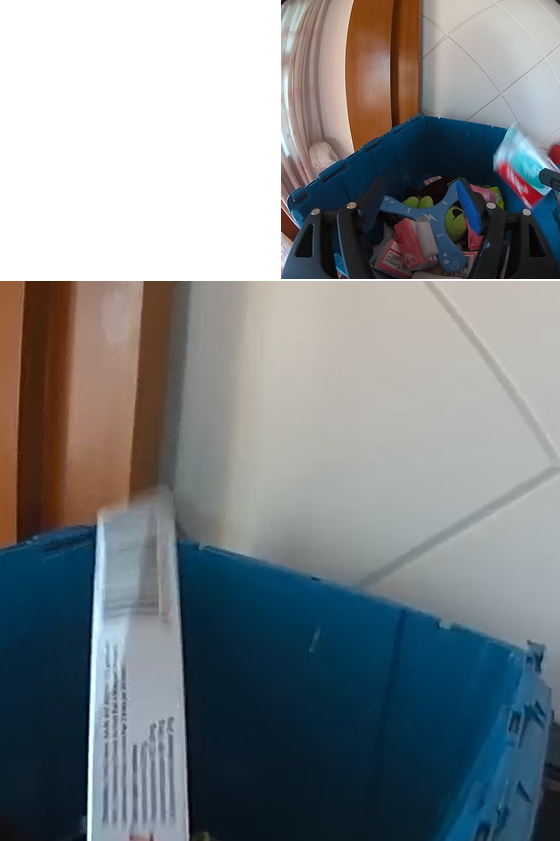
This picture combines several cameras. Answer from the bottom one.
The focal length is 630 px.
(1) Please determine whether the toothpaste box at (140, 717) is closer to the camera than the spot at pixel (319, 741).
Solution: yes
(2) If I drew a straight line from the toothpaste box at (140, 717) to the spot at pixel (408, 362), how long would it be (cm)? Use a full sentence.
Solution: Measured in 3D, the distance from the toothpaste box at (140, 717) to the spot at pixel (408, 362) is 58.6 centimetres.
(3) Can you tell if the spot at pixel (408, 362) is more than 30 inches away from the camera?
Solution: no
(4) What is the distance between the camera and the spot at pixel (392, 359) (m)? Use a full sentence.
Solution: The spot at pixel (392, 359) is at a depth of 0.629 metres.
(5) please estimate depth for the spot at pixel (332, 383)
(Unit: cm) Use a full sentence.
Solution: From where the picture was taken, the spot at pixel (332, 383) is about 65.6 centimetres away.
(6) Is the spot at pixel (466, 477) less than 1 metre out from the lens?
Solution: yes
